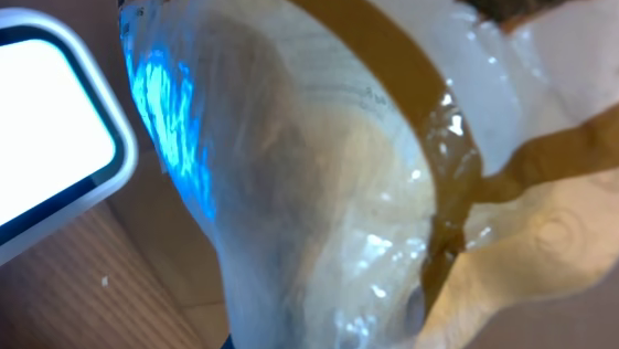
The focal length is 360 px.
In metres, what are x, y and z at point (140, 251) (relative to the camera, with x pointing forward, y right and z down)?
(0.278, -0.132, 0.060)

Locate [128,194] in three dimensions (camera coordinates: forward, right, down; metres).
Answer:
(0.261, -0.134, 0.015)

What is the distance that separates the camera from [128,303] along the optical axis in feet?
0.846

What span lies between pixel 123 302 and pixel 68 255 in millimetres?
53

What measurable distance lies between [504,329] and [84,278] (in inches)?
11.62

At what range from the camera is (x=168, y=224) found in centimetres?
27.2

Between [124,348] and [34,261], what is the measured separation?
0.287ft

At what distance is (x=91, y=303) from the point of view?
0.231 meters

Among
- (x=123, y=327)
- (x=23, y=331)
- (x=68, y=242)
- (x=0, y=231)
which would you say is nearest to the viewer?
(x=0, y=231)

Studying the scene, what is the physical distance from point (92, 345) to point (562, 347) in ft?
1.069

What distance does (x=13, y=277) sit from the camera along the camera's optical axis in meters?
0.193

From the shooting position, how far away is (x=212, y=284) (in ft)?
0.977

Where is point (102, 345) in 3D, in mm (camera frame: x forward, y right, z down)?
(231, -135, 111)

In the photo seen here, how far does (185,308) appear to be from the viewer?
12.10 inches

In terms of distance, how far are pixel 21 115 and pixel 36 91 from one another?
12 mm

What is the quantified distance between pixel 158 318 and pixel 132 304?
0.028m

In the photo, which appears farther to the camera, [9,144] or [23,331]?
[23,331]

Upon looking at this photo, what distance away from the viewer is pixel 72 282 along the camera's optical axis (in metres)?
0.223

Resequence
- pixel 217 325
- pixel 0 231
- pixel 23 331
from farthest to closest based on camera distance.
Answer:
pixel 217 325 → pixel 23 331 → pixel 0 231

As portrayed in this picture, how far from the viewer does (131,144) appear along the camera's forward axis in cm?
17.6

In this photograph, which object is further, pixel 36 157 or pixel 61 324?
pixel 61 324

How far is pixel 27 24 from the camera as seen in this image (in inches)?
5.57

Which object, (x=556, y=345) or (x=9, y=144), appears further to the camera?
(x=556, y=345)
